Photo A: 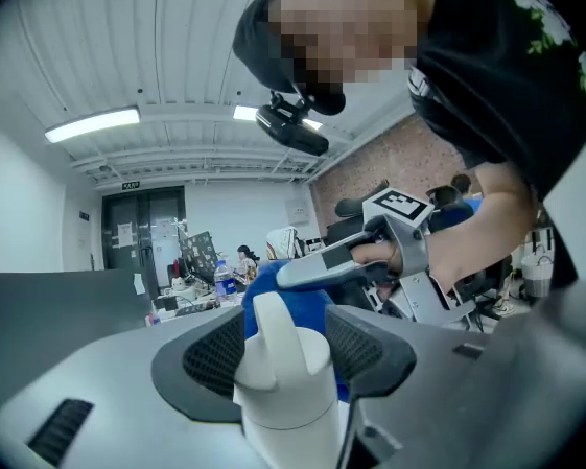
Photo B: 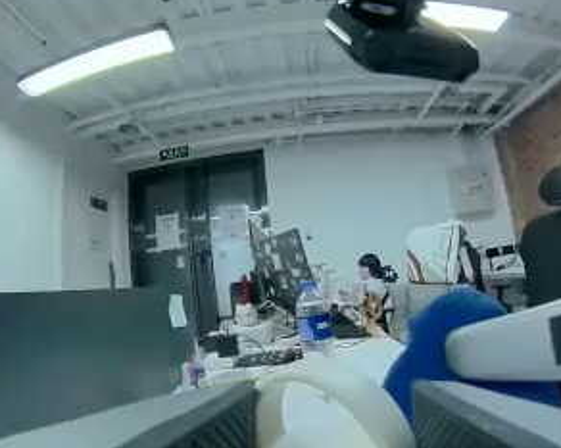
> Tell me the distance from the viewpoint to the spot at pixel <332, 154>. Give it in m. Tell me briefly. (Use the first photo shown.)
Relative to the camera, the spot at pixel <332, 154> sits at a depth of 3.15 meters.
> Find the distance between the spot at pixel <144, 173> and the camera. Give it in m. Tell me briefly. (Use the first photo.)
Seen from the camera, the spot at pixel <144, 173> lies at a depth of 2.10 meters.
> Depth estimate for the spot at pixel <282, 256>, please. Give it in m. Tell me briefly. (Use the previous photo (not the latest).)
The range from the camera to the spot at pixel <282, 256> is 1.79 meters.
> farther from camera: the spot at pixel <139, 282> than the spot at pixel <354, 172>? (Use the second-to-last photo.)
No
